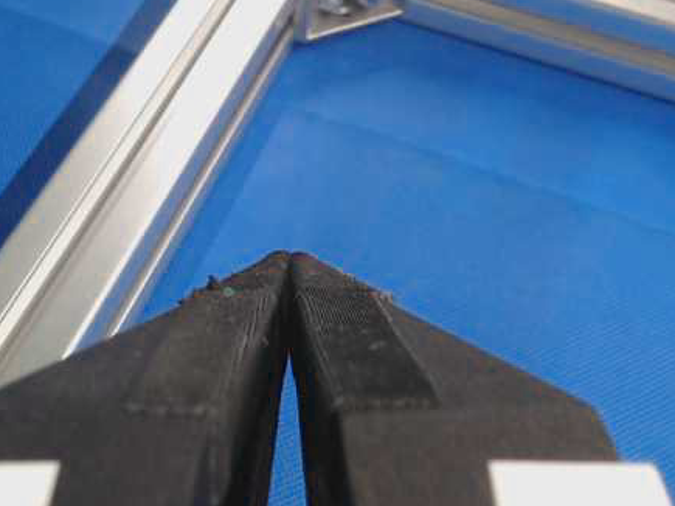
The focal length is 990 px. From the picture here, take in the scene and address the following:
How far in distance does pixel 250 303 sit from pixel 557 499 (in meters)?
0.059

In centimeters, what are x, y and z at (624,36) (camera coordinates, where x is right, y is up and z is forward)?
(8.8, 6.7, 30.9)

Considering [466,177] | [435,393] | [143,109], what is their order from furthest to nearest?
1. [466,177]
2. [143,109]
3. [435,393]

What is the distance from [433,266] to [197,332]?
170mm

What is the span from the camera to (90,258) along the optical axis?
222 millimetres

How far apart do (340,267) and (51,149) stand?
0.295 feet

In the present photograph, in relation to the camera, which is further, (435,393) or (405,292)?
(405,292)

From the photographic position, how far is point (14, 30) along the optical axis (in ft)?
1.002

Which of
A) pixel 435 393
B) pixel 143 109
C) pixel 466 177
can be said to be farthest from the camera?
pixel 466 177

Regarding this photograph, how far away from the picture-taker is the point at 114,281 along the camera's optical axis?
216 mm

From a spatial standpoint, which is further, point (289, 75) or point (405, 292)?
point (289, 75)

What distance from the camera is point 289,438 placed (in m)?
0.228

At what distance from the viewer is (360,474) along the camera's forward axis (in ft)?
0.227

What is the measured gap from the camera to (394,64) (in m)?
0.315

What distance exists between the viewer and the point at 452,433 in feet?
0.240

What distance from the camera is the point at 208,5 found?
0.926 feet

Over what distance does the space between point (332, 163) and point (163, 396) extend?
0.209 metres

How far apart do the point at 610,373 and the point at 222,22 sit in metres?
0.143

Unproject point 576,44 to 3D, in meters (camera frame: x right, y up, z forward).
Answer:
(0.074, 0.065, 0.311)

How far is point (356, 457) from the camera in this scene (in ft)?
0.232

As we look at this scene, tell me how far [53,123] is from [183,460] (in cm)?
23.2

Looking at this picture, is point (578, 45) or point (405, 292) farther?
point (578, 45)

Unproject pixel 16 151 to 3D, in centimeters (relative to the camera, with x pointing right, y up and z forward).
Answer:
(-9.1, 2.9, 27.6)
